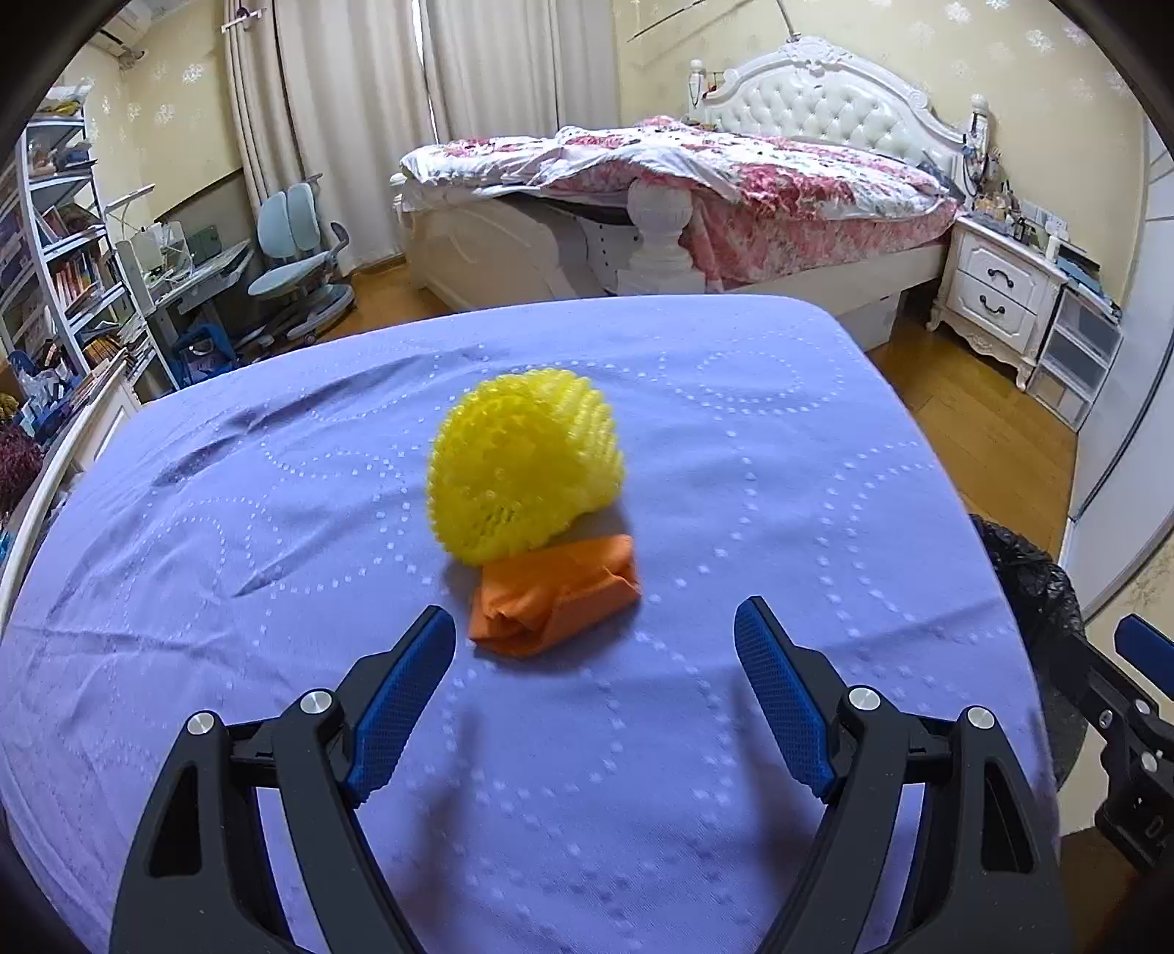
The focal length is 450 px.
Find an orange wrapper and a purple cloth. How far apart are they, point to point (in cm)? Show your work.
Orange wrapper: at (555, 593), depth: about 12.9 cm
Purple cloth: at (221, 588), depth: about 15.9 cm
Offset in the image plane: about 16.8 cm
Depth offset = 15.9 - 12.9 = 3.0 cm
Total distance = sqrt(offset in the image plane^2 + depth offset^2) = sqrt(16.8^2 + 3.0^2) = 17.1 cm
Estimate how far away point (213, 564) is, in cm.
16.9
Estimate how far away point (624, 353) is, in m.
0.246
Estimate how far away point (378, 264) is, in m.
2.301
